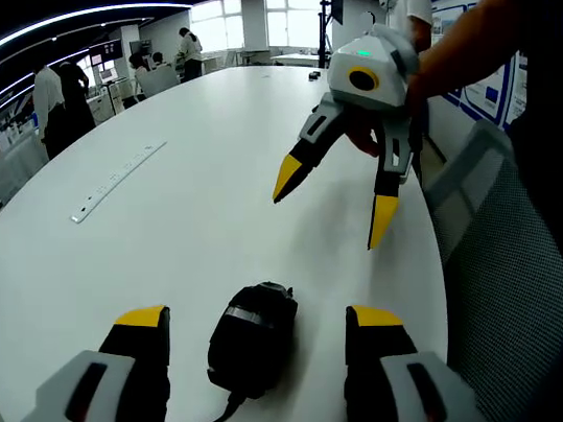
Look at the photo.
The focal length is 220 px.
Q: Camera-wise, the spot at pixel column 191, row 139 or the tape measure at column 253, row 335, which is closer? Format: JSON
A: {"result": "tape measure at column 253, row 335"}
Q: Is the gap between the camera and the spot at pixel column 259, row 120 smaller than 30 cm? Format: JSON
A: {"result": false}
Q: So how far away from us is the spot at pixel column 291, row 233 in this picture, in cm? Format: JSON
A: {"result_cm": 27.4}
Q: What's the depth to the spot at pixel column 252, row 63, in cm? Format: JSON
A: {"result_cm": 491.6}
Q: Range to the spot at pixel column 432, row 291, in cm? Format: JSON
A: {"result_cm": 20.5}
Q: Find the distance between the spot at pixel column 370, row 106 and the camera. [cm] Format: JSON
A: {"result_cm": 18.2}
